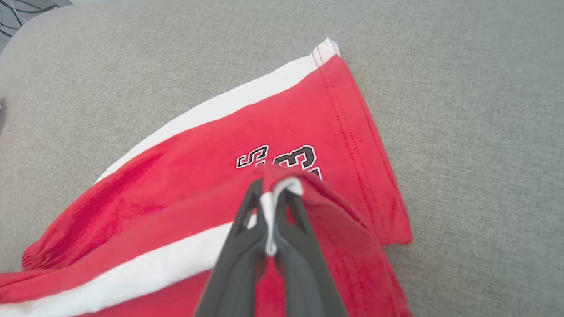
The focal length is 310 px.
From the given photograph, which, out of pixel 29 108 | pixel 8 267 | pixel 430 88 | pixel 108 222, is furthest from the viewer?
pixel 29 108

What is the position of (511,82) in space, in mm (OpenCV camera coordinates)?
(135, -45, 186)

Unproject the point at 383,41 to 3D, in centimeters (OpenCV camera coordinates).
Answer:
(7.2, -8.4, 22.5)

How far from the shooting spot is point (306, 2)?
0.270 m

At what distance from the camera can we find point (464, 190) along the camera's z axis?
6.78 inches

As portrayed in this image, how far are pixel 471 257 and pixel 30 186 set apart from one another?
39.3 cm

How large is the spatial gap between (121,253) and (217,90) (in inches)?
6.14

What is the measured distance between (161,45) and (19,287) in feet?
0.789

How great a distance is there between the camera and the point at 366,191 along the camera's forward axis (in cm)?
18.2

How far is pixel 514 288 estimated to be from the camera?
150 mm

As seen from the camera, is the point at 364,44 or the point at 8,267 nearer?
the point at 364,44

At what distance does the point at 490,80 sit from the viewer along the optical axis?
0.190 meters

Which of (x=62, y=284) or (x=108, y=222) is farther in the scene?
(x=108, y=222)

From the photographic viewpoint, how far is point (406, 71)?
0.210m

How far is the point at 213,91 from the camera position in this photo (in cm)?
26.0

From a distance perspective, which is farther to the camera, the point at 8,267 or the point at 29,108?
the point at 29,108

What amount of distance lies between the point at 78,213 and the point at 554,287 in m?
0.303

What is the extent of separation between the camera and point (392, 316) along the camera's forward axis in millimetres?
144

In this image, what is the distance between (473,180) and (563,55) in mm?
94

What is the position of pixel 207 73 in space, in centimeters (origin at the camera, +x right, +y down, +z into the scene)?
(-6.7, -7.5, 27.1)

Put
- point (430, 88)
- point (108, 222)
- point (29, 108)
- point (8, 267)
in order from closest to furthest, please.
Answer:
point (430, 88) < point (108, 222) < point (8, 267) < point (29, 108)

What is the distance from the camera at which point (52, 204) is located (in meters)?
0.287

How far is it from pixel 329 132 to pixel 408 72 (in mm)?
67
